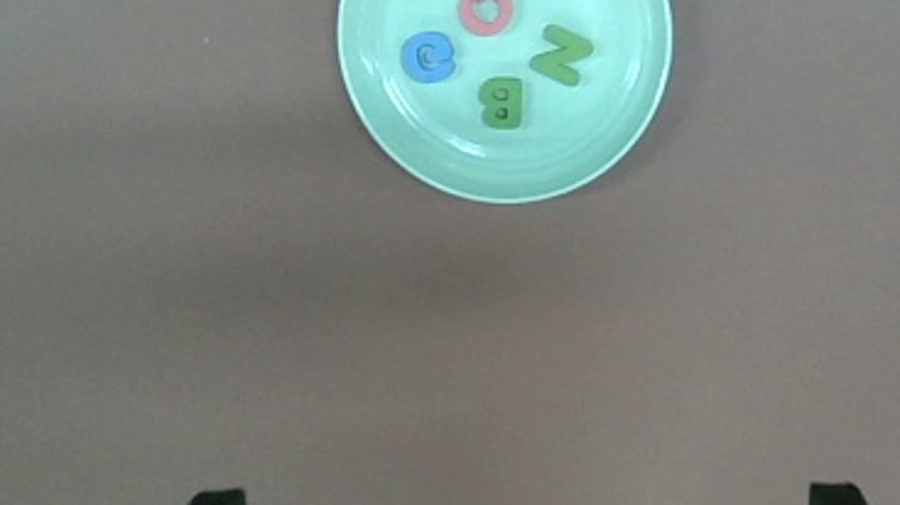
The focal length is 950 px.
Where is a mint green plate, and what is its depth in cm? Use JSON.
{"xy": [506, 20], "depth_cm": 58.2}
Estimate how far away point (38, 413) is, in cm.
63.8
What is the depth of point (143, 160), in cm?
60.4
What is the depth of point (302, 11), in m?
0.585
